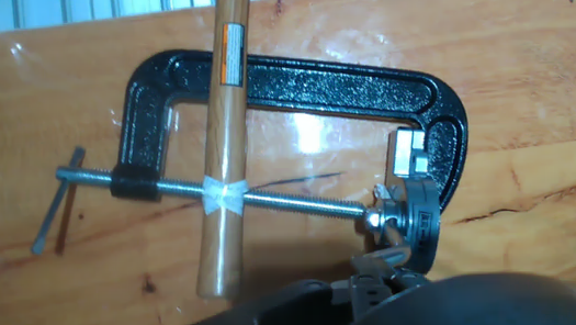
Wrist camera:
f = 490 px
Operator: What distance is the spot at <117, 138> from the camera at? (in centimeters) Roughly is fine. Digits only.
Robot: 44
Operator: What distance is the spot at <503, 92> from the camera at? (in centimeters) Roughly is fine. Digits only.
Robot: 44
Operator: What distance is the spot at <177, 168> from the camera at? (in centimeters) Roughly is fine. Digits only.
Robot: 44
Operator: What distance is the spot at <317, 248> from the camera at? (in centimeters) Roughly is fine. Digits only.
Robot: 44
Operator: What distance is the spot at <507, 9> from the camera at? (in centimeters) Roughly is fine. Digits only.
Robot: 44
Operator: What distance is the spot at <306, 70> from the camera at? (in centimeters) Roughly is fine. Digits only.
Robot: 42
